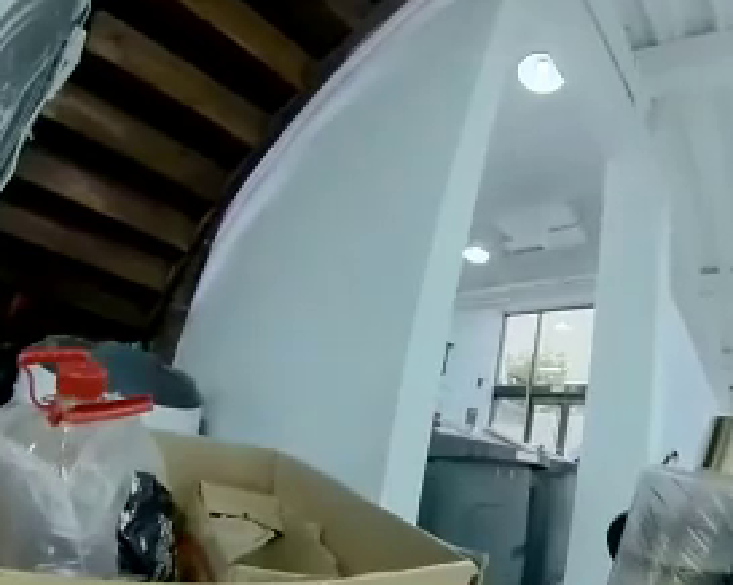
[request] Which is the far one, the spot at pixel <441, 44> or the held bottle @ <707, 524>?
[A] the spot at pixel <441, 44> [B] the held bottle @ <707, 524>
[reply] A
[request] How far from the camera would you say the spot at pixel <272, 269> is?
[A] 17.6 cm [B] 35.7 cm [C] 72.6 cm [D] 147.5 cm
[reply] D
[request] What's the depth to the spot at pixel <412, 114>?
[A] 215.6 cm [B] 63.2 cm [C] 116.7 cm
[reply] C
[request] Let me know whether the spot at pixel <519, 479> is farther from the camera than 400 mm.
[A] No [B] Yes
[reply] B
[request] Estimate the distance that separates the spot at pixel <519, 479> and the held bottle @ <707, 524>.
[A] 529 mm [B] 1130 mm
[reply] B
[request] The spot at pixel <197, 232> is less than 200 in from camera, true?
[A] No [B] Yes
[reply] B
